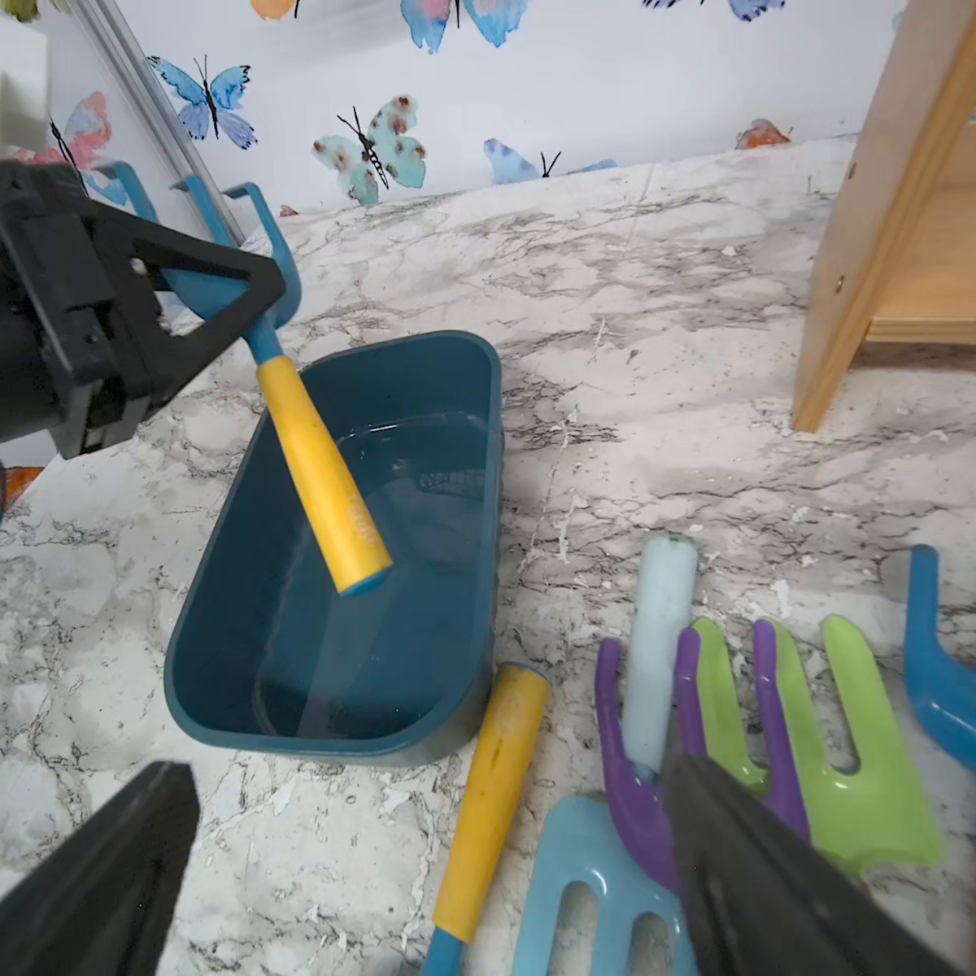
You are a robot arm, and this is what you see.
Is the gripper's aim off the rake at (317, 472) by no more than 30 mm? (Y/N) N
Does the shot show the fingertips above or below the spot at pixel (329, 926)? above
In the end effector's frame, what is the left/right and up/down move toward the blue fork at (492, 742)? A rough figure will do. 33 mm right; 113 mm down
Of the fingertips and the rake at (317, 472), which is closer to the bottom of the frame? the fingertips
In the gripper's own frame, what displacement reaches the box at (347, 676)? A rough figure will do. 39 mm left; 138 mm down; 166 mm forward
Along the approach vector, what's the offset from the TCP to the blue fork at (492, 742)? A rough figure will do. 105 mm
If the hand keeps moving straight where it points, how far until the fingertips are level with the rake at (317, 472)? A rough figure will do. 148 mm
